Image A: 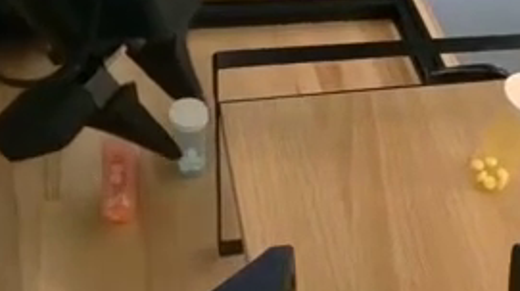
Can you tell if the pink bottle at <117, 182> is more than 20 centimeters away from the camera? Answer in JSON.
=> {"result": true}
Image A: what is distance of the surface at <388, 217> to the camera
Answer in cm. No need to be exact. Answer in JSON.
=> {"result_cm": 29}
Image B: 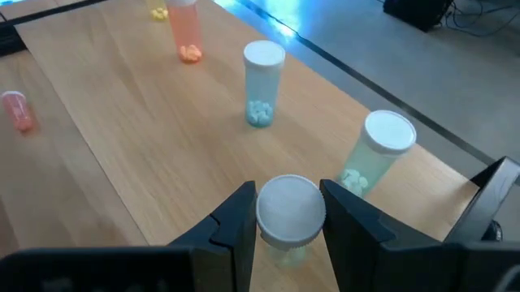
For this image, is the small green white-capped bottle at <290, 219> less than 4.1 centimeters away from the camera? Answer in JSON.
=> {"result": false}
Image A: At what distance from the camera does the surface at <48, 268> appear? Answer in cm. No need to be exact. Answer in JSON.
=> {"result_cm": 43}
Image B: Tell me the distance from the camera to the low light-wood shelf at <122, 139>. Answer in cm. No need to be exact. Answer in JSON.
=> {"result_cm": 19}
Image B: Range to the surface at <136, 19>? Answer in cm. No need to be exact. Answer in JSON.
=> {"result_cm": 29}
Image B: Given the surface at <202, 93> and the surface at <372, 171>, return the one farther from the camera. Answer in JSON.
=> {"result": "surface at <202, 93>"}
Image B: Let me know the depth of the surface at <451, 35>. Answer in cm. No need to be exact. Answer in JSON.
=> {"result_cm": 224}
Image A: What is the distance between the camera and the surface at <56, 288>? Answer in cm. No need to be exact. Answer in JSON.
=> {"result_cm": 42}
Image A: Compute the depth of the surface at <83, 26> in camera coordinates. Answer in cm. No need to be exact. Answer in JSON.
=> {"result_cm": 39}
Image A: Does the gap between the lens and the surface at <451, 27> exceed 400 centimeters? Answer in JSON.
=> {"result": false}
